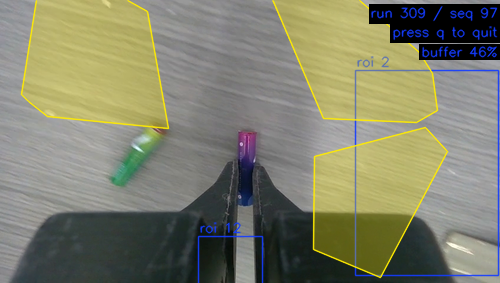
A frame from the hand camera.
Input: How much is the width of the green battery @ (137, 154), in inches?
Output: 0.4 inches.
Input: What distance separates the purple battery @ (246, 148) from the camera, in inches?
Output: 5.6 inches.
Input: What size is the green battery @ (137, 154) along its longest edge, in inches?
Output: 1.7 inches.
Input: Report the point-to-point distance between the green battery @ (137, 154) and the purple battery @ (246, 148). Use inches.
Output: 2.5 inches.
